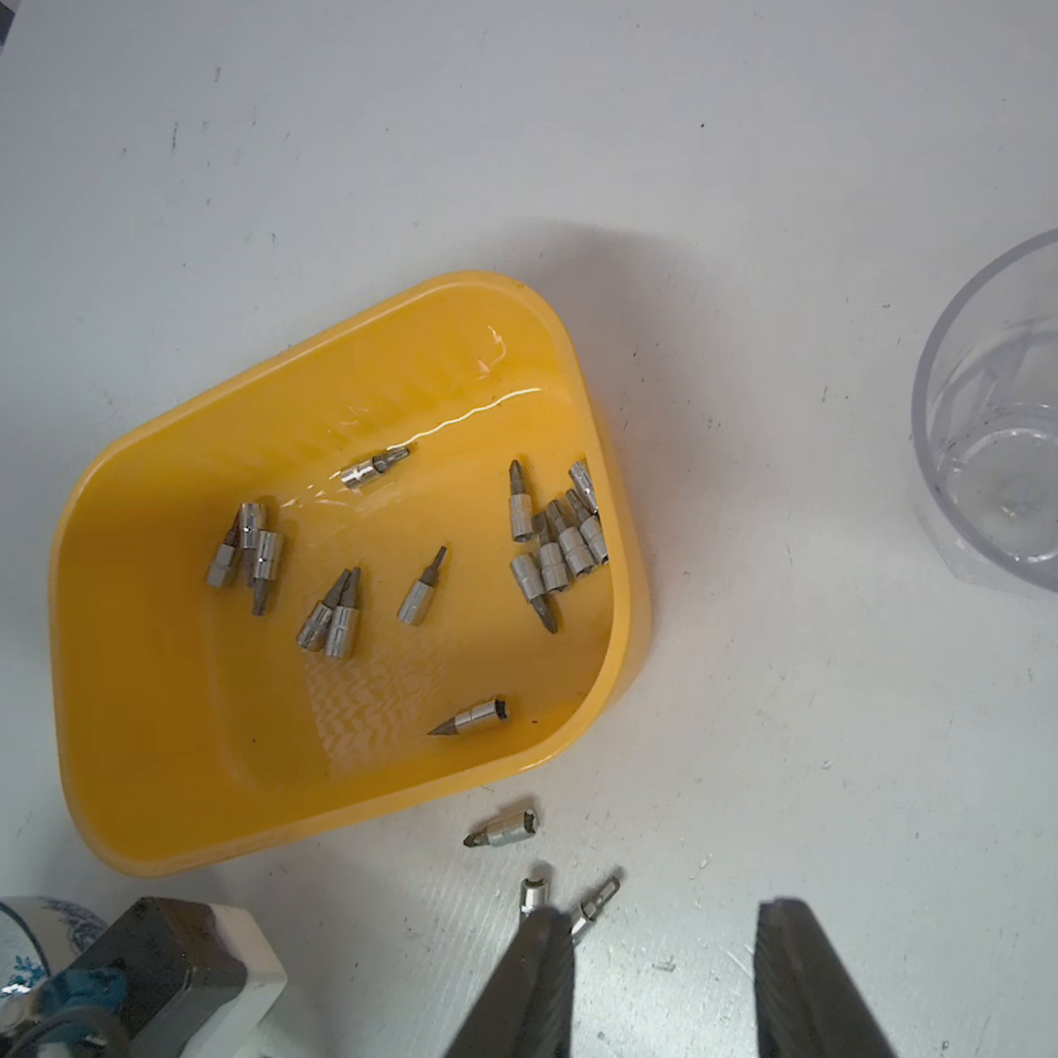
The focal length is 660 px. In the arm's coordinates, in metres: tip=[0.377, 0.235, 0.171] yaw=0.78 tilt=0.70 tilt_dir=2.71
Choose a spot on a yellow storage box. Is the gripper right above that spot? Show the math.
Yellow storage box: pixel (140, 753)
Spot straight below the gripper: (736, 770)
Gap right in the picture ≈ -0.247 m
Gap up in the picture ≈ -0.001 m
Picture right, in the arm's axes = (cos(yaw), sin(yaw)) = (cos(0.78), sin(0.78)) = (0.711, 0.703)
Picture up, in the arm's axes = (-sin(yaw), cos(yaw)) = (-0.703, 0.711)
Move = gap right * picture right + gap up * picture up = -0.247 * (0.711, 0.703) + (-0.001) * (-0.703, 0.711) = (-0.175, -0.174) m
New position = tip + move = (0.377, 0.235) + (-0.175, -0.174) = (0.202, 0.061) m
Length of the move = sqrt((-0.175)^2 + (-0.174)^2) = 0.247 m
Lined up (within 0.02 m)? 0.247 >= 0.02, so no
